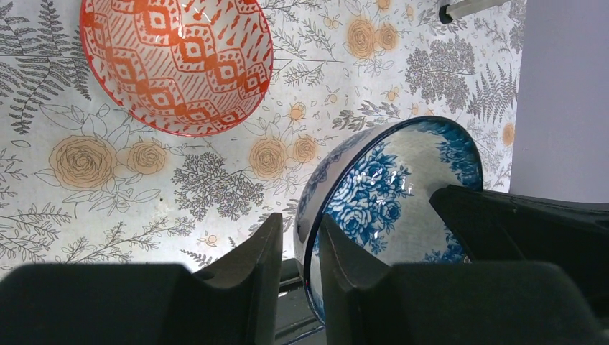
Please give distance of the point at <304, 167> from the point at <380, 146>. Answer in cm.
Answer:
15.4 cm
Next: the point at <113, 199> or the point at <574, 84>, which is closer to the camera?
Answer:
the point at <113, 199>
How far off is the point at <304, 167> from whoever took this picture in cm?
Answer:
32.3 cm
